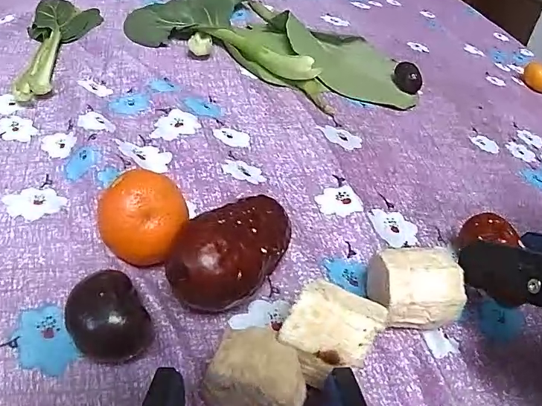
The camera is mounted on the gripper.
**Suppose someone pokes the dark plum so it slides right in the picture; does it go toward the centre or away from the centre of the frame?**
toward the centre

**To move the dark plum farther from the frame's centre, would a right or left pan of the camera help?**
right

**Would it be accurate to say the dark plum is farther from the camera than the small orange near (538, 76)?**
no

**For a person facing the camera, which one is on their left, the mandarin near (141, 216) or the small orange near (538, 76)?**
the small orange

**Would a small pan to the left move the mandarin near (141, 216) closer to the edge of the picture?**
no

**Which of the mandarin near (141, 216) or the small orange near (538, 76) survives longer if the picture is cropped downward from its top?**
the mandarin

